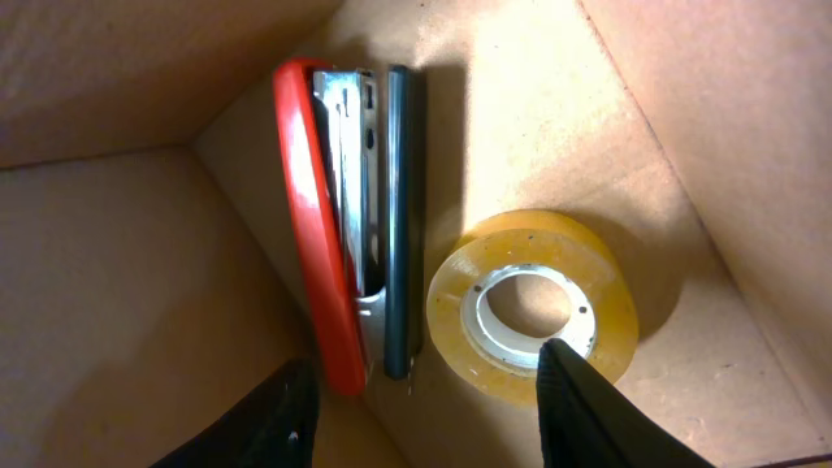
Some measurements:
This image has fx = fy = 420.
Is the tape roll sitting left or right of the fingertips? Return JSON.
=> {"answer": "right"}
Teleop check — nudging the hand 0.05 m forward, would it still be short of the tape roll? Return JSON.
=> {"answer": false}
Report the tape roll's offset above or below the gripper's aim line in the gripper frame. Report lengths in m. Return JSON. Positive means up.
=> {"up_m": 0.023}
